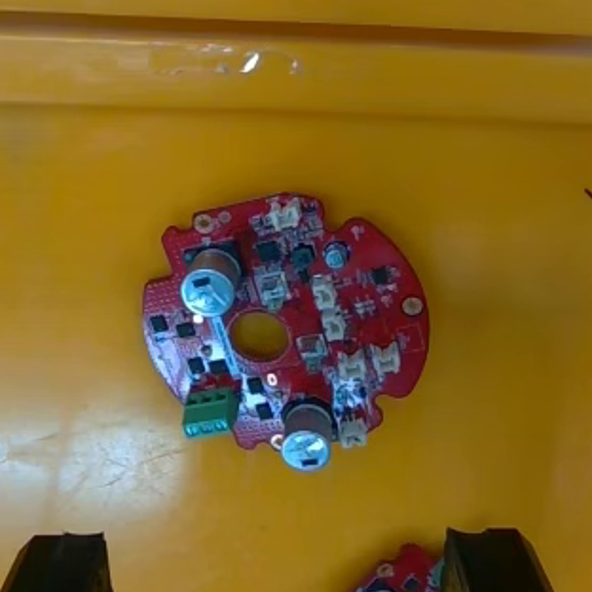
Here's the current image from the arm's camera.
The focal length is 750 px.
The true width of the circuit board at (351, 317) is 9 cm.
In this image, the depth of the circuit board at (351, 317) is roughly 23 cm.
